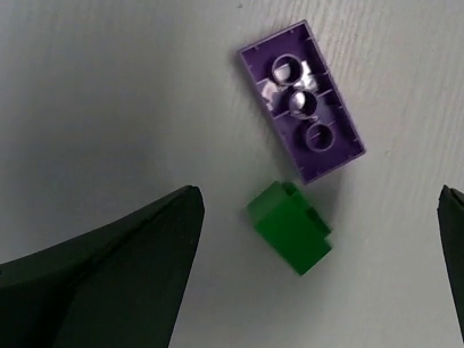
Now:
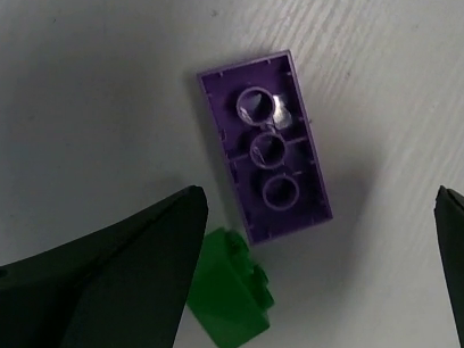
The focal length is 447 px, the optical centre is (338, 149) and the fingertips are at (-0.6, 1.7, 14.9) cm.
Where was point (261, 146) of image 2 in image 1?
[297, 102]
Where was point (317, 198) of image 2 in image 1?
[351, 137]
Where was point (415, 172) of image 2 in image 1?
[429, 109]
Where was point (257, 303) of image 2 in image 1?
[318, 230]
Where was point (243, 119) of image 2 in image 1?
[280, 82]
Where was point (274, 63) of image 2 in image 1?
[295, 32]
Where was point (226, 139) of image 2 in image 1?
[269, 101]
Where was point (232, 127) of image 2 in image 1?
[272, 90]
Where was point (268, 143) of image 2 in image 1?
[303, 99]
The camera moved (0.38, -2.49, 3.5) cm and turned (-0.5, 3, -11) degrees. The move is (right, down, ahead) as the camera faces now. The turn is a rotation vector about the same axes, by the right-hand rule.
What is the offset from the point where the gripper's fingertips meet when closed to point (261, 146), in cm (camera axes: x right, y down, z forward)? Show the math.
Match in image 1: (297, 102)
Lens distortion: small
Without the rotation = (297, 102) rotated by (0.5, -3, 11) degrees = (284, 89)
Parallax in y = 89 − 146 = -57 px
Pixels from centre = 89 − 149 = -60 px
Depth = (focal length × move down − pixels from centre × move ahead) ÷ parallax = (447 × (-2.49) − (-60) × 3.5) ÷ (-57) = (-1113.03 − (-210)) ÷ (-57) = -903.03 ÷ (-57) = 15.8 cm
Right of the camera = (x − centre x) × depth ÷ focal length = (261 − 338) × 15.8 ÷ 447 = -2.7 cm
Down from the camera = (y − centre y) × depth ÷ focal length = (146 − 149) × 15.8 ÷ 447 = -0.1 cm
Offset = (right, down, depth) − fingertips = (-2.7, -0.1, 15.8) − (-0.6, 1.7, 14.9) = (-2.1, -1.8, 0.9) cm
Would the fingertips close on that exact spot? no
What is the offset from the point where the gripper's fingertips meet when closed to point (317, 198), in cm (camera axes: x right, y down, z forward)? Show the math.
Match in image 1: (351, 137)
Lens distortion: small
Without the rotation = (351, 137) rotated by (0.5, -3, 11) degrees = (330, 134)
Parallax in y = 134 − 198 = -64 px
Pixels from centre = 134 − 149 = -15 px
Depth = (focal length × move down − pixels from centre × move ahead) ÷ parallax = (447 × (-2.49) − (-15) × 3.5) ÷ (-64) = (-1113.03 − (-52.5)) ÷ (-64) = -1060.53 ÷ (-64) = 16.6 cm
Right of the camera = (x − centre x) × depth ÷ focal length = (317 − 338) × 16.6 ÷ 447 = -0.8 cm
Down from the camera = (y − centre y) × depth ÷ focal length = (198 − 149) × 16.6 ÷ 447 = 1.8 cm
Offset = (right, down, depth) − fingertips = (-0.8, 1.8, 16.6) − (-0.6, 1.7, 14.9) = (-0.2, 0.1, 1.7) cm
Would the fingertips close on that exact spot? maybe
